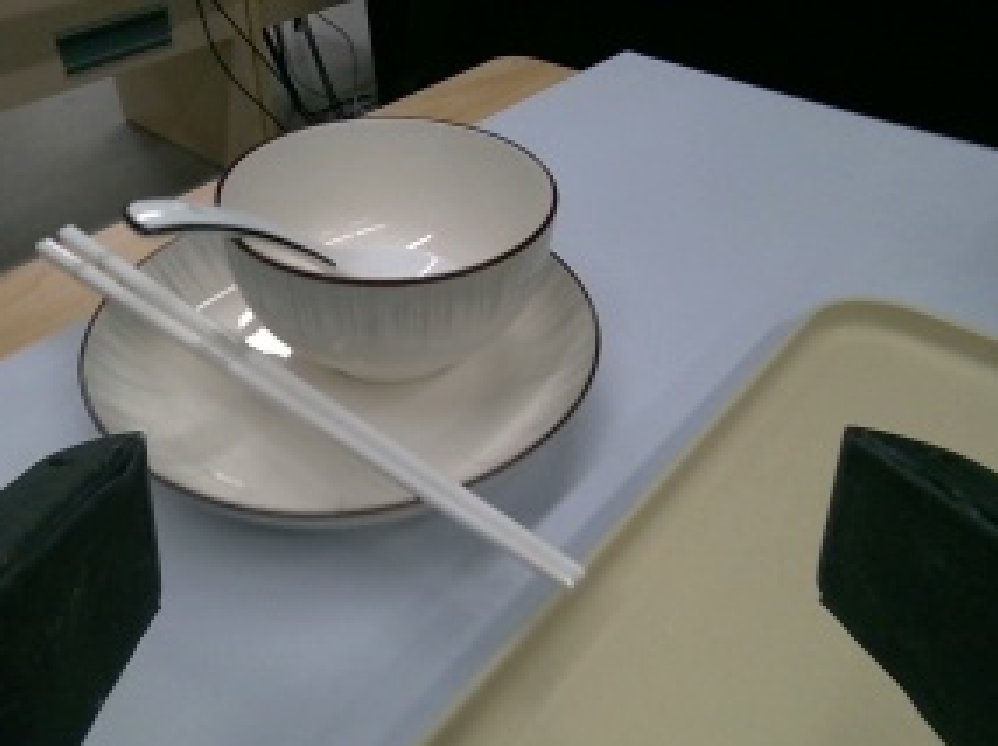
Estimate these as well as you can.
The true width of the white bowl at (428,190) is 0.096 m.
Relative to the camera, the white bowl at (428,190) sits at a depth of 0.293 m.
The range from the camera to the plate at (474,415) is 0.266 m.
